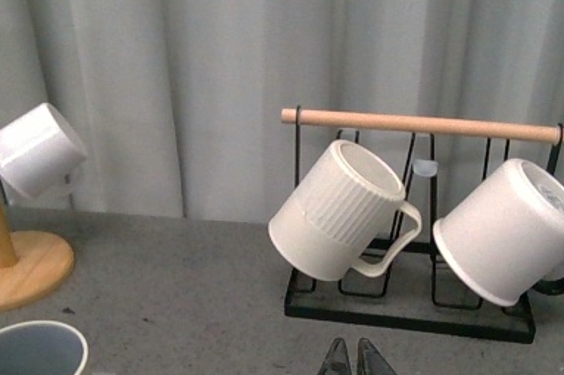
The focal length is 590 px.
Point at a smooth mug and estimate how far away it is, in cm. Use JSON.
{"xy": [517, 230], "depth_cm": 43.6}
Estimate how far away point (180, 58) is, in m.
0.616
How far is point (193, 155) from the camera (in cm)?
67.5
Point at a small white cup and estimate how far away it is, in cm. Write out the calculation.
Position in the image: (37, 149)
Opposite edges: (2, 177), (76, 135)
Size in the image = sqrt((76 - 2)**2 + (177 - 135)**2) = 85 px
True size ~ 7.6 cm
Depth = focal length * true size / size in the image = 590 * 7.6 / 85 = 52.8 cm
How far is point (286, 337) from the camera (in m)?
0.523
